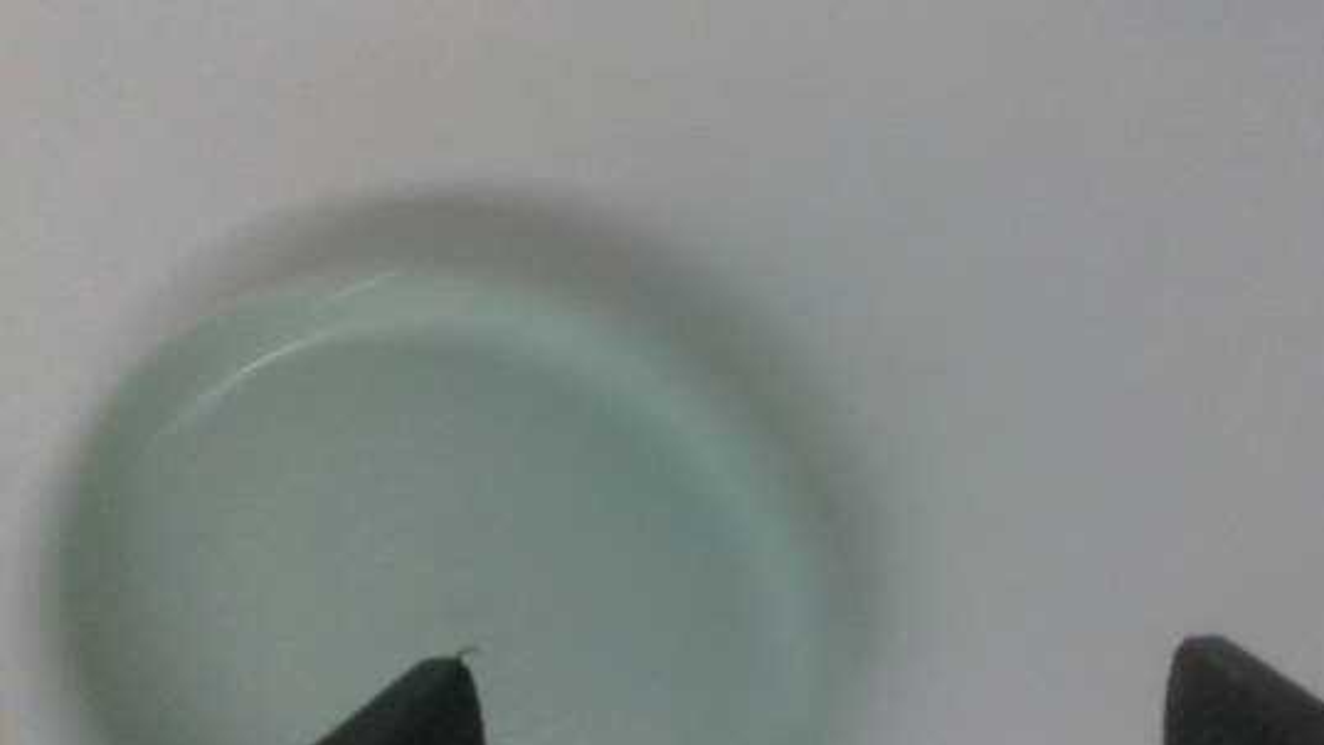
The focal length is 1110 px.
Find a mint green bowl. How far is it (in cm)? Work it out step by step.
Location: (420, 469)
Edge pixels: (68, 515), (834, 631)
Size in pixels = sqrt((834 - 68)^2 + (631 - 515)^2) = 775 px
Actual size ≈ 19.2 cm
Depth = focal length * actual size / size in pixels = 1110 * 19.2 / 775 = 27.5 cm
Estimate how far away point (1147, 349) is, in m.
0.270
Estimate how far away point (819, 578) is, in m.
0.276
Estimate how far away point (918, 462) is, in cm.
27.3
